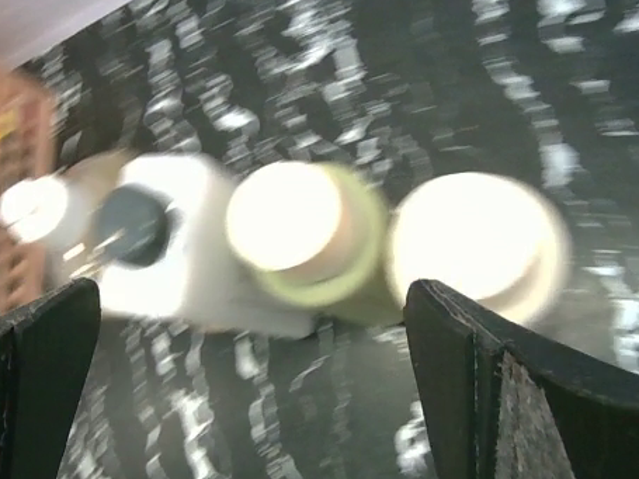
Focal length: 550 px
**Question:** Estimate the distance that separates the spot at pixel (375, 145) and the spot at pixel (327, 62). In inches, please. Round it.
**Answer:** Roughly 3 in in a straight line.

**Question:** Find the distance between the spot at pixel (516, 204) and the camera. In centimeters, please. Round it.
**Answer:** It's 20 cm away.

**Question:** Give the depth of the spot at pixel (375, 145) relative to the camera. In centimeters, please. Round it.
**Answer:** Estimated at 39 cm.

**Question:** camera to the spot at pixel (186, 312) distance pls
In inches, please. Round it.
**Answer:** Close to 10 in.

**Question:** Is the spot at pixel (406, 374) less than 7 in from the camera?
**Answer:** no

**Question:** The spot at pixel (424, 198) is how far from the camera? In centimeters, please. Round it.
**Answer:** It's 21 cm away.

